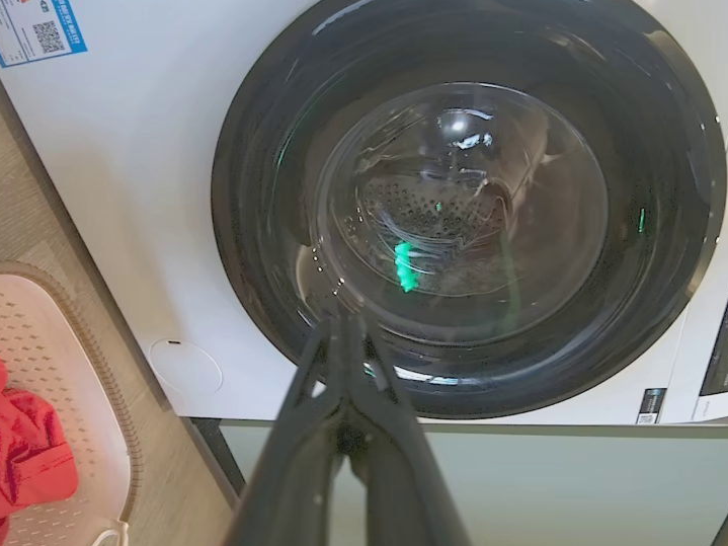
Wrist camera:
Need depth of the spot at pixel [604, 258] from the camera.
a. 0.34 m
b. 0.48 m
b.
Quick one: the spot at pixel [207, 495] nearer the lens than the spot at pixel [475, 268]?
a. Yes
b. No
b.
Camera distance of the spot at pixel [587, 1]?
a. 0.34 m
b. 0.19 m
a.
Range to the spot at pixel [64, 195]?
a. 0.23 m
b. 0.57 m
c. 0.36 m
d. 0.15 m
b.
what depth is the spot at pixel [247, 396] at
a. 0.71 m
b. 0.41 m
a.
